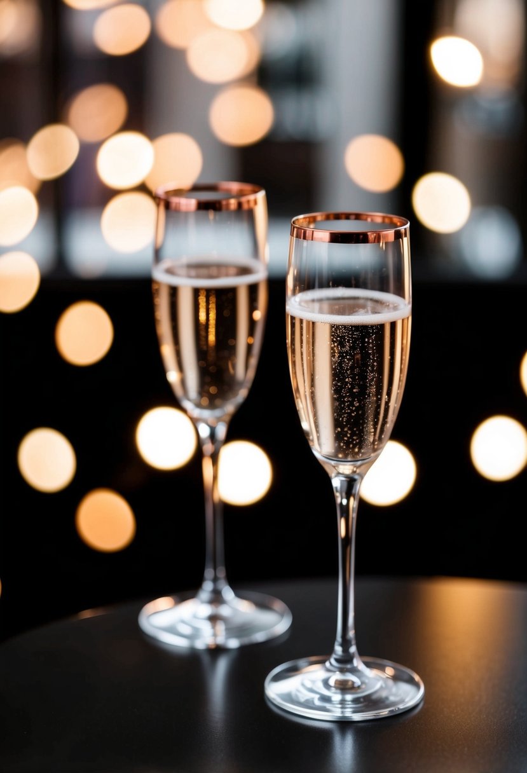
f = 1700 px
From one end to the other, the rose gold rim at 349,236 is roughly 4.9 cm.
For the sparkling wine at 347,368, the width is 5.0 cm.
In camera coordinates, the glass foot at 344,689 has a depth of 76.9 cm.
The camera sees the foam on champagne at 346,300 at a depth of 72.5 cm.
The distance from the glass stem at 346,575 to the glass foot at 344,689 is 5.2 cm.
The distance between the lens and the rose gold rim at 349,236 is 71.4 cm.
